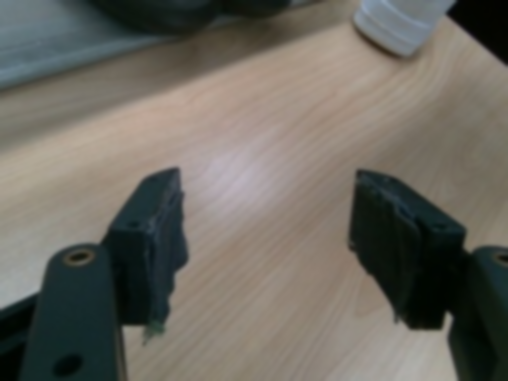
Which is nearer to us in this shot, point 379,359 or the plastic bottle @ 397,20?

point 379,359

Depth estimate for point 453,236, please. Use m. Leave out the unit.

0.071

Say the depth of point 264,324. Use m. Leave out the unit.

0.184

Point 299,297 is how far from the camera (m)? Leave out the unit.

0.201

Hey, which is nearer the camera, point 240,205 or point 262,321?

point 262,321

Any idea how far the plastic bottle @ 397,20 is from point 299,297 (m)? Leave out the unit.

0.305

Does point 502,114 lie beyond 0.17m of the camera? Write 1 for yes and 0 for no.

1

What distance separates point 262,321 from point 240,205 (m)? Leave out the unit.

0.070

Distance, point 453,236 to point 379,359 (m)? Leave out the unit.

0.160

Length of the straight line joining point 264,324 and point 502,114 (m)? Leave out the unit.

0.403

